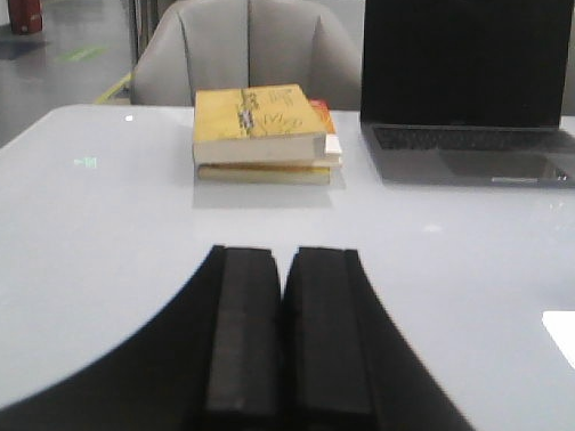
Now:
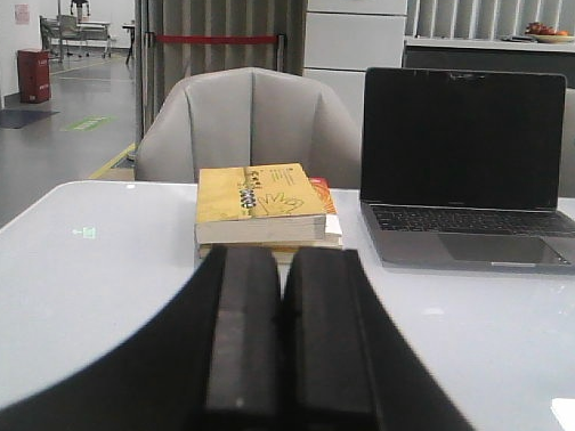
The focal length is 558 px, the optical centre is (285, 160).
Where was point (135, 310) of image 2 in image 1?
[136, 228]
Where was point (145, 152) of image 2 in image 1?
[140, 76]
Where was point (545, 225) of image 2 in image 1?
[548, 142]
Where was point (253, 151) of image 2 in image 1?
[251, 74]
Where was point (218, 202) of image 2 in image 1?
[216, 123]
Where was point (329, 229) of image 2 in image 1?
[329, 149]
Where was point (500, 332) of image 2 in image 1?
[499, 244]
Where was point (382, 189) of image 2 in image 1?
[383, 110]
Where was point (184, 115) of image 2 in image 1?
[178, 39]
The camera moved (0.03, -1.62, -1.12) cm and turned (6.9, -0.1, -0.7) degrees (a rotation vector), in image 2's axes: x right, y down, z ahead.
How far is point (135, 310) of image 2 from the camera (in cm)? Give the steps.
In image 1: (136, 228)
Lens distortion: small
Without the rotation = (136, 228) rotated by (-6.9, 0.1, 0.7) degrees = (133, 296)
Parallax in y = 296 - 310 = -14 px
Pixels from centre = 296 - 160 = 136 px
Depth = (focal length × move down - pixels from centre × move ahead) / parallax = (558 × (-1.62) - 136 × (-1.12)) / (-14) = (-903.96 - (-152.32)) / (-14) = -751.64 / (-14) = 53.7 cm
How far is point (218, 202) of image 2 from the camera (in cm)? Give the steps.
In image 1: (216, 123)
Lens distortion: small
Without the rotation = (216, 123) rotated by (-6.9, 0.1, 0.7) degrees = (217, 189)
Parallax in y = 189 - 202 = -13 px
Pixels from centre = 189 - 160 = 29 px
Depth = (focal length × move down - pixels from centre × move ahead) / parallax = (558 × (-1.62) - 29 × (-1.12)) / (-13) = (-903.96 - (-32.48)) / (-13) = -871.48 / (-13) = 67.0 cm
